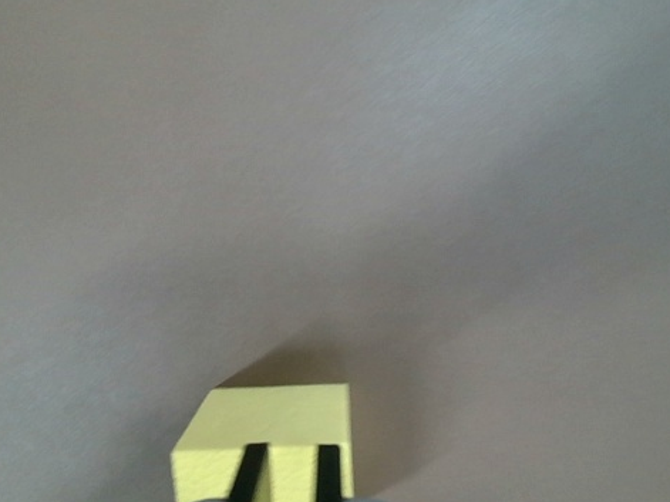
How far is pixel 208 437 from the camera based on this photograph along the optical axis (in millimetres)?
191

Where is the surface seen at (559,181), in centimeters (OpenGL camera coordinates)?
(9.4, 2.9, -23.2)

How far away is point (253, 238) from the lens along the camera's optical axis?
236mm

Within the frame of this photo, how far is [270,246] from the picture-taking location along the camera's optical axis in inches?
9.31

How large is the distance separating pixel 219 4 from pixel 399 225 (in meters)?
0.12

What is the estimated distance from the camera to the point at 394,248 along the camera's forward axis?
23.6cm

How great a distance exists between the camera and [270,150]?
0.23 meters

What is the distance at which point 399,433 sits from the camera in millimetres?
244

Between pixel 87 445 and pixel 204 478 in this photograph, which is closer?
pixel 204 478

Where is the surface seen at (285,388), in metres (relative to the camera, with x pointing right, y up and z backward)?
(-0.022, -0.061, -0.239)

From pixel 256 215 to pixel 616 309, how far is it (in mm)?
160

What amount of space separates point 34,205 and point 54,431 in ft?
0.34

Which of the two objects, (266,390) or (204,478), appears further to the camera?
(266,390)

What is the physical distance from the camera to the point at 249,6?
227mm

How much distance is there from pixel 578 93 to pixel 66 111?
21.3 cm

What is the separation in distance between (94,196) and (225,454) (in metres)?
0.13

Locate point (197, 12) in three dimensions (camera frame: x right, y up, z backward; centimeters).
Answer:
(-5.7, 9.8, -22.8)

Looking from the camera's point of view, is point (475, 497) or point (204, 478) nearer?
point (204, 478)

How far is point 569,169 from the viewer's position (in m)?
0.23

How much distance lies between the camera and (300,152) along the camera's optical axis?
0.763ft
